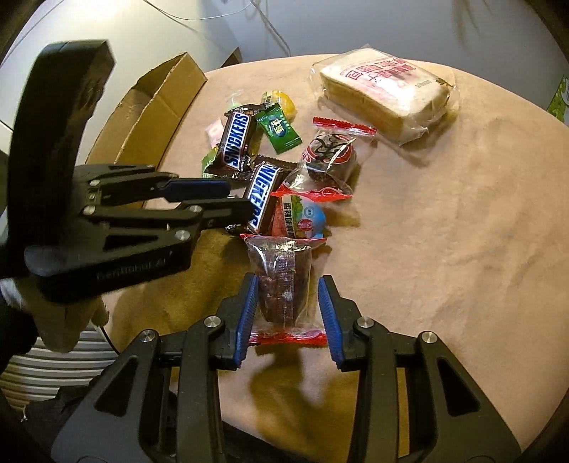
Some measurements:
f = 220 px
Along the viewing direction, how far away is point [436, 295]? I'd estimate 11.2 cm.
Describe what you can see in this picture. A black gripper reaches over a light wooden table holding several small wrapped snacks and a larger clear-wrapped package, with a cardboard box off to the left.
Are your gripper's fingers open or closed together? Your gripper's fingers are open, with a gap between them.
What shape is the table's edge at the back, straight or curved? Curved and rounded
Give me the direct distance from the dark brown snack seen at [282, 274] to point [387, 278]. I'd say 6.8 cm.
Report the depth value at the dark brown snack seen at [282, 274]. Close to 12.1 cm.
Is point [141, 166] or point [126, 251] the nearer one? Point [126, 251] is closer.
